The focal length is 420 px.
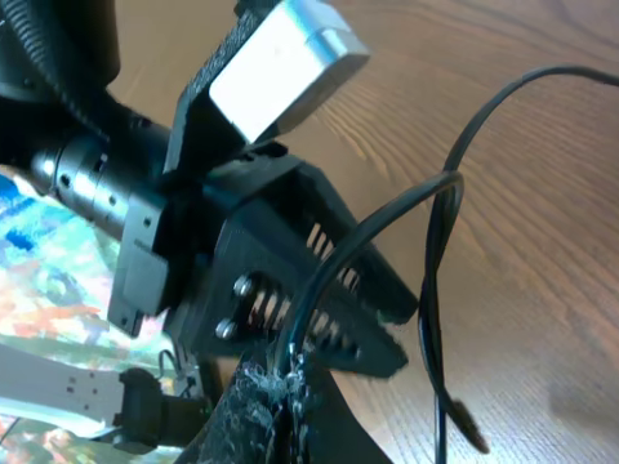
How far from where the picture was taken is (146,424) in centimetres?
50.2

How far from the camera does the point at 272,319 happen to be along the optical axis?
0.155 meters

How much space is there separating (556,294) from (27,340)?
1.213 metres

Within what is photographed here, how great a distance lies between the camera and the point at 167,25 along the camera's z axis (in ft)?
2.628

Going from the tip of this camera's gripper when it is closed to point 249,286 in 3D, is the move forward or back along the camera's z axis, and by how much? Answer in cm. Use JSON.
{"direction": "forward", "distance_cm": 4.7}

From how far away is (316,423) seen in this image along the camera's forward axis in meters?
0.062

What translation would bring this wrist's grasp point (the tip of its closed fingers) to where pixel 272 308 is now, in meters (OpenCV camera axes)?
(-0.005, -0.006, 0.058)

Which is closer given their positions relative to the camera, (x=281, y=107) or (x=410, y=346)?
(x=281, y=107)

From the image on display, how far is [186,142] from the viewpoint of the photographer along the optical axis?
0.448 ft

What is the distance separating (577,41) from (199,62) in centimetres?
68.1

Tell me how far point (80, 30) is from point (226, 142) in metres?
0.066

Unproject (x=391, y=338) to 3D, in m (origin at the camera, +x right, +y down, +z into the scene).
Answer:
(0.028, 0.037, 0.150)

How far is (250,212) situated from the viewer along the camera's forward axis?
139 millimetres

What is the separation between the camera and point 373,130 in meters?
0.574

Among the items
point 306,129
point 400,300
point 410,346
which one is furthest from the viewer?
point 306,129

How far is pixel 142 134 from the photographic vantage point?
17.3 cm

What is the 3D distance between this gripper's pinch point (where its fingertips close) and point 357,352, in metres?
0.064

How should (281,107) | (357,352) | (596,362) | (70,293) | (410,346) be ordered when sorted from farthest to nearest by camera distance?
(70,293) → (410,346) → (596,362) → (357,352) → (281,107)

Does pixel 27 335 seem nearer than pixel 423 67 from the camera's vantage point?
No

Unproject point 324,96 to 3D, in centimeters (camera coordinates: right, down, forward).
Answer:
(0.4, -4.3, 13.4)

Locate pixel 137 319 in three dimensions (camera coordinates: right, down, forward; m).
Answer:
(-0.063, 0.032, 0.147)

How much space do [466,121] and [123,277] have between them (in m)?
0.425

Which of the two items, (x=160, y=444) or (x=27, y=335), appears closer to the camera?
(x=160, y=444)

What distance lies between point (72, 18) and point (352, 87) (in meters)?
0.551

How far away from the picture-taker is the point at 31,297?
3.269 feet

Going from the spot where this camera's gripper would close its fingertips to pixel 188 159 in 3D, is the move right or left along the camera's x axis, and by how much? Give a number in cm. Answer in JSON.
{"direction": "left", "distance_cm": 3.3}

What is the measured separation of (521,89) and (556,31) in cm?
6.3
